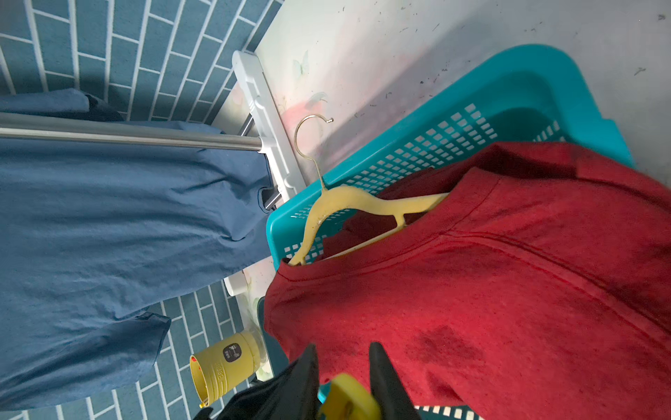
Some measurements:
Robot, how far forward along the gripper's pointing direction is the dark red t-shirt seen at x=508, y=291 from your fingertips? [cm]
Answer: 5.5 cm
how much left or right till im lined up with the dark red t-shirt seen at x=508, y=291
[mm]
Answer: 108 mm right
